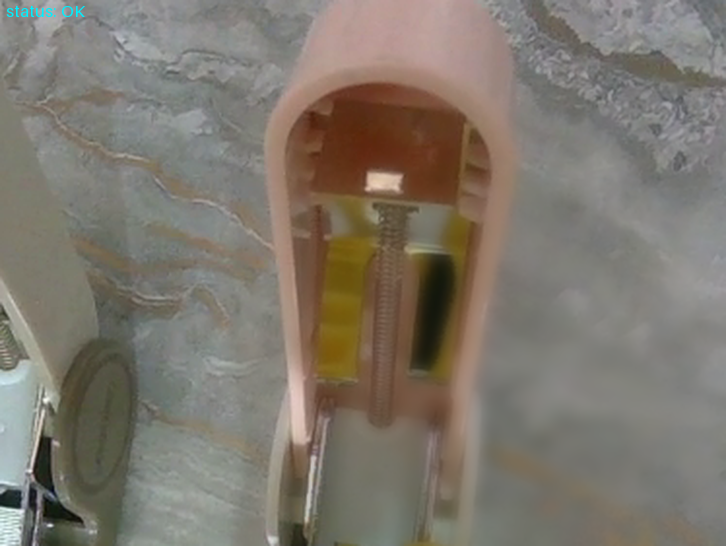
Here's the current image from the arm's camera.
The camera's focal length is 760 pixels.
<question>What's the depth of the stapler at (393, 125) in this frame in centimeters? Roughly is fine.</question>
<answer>7 centimeters.</answer>
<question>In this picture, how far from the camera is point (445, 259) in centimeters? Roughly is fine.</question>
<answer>8 centimeters.</answer>
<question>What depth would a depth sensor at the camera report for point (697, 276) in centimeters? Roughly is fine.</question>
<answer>13 centimeters.</answer>
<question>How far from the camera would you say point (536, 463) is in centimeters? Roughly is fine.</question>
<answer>12 centimeters.</answer>
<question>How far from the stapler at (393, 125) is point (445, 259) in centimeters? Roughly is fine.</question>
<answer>2 centimeters.</answer>
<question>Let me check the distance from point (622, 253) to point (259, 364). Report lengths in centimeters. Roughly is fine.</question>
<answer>6 centimeters.</answer>
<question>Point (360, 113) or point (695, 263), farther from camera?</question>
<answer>Point (695, 263).</answer>
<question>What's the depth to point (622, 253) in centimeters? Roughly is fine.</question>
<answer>13 centimeters.</answer>
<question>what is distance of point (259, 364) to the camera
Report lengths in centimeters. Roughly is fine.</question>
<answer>13 centimeters.</answer>
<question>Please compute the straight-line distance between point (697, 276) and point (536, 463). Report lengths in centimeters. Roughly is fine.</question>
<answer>4 centimeters.</answer>
